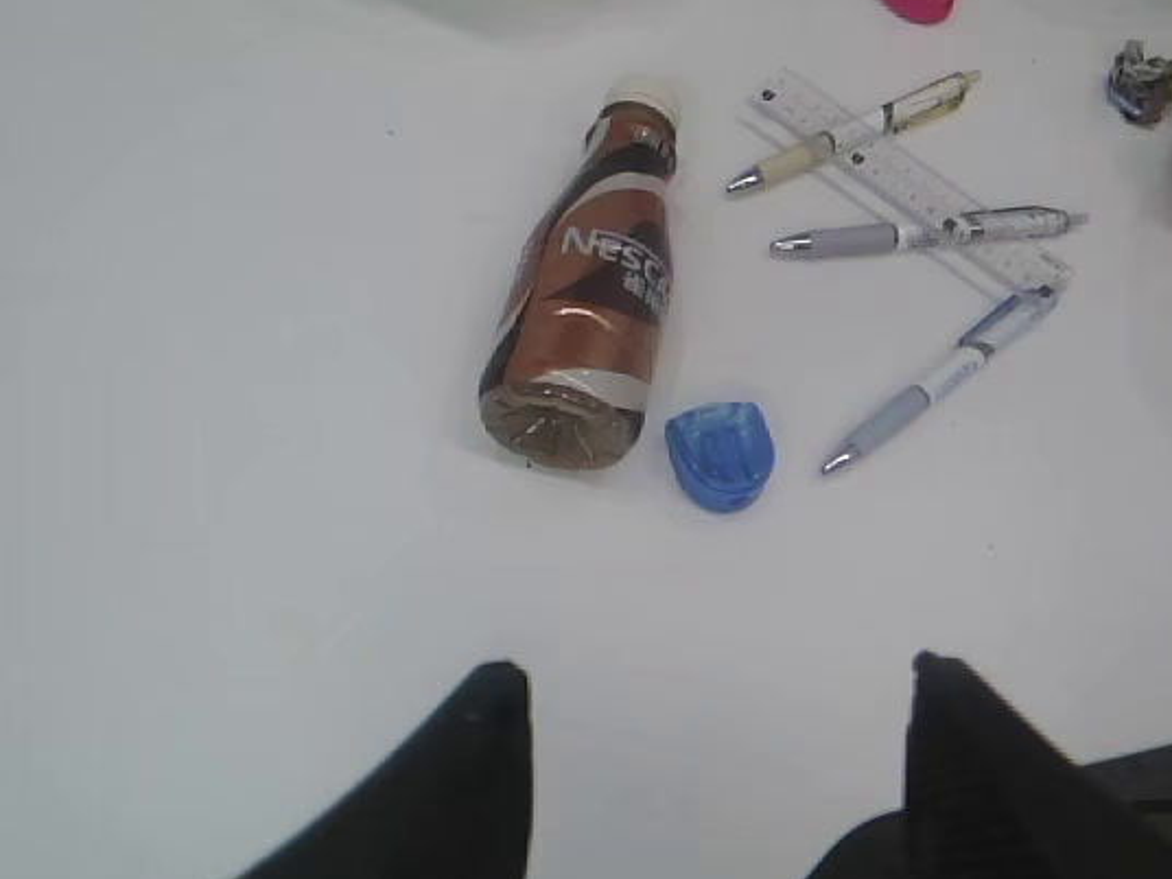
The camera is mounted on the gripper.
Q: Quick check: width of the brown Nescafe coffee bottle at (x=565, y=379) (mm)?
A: 53
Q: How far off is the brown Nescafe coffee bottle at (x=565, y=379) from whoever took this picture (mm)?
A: 352
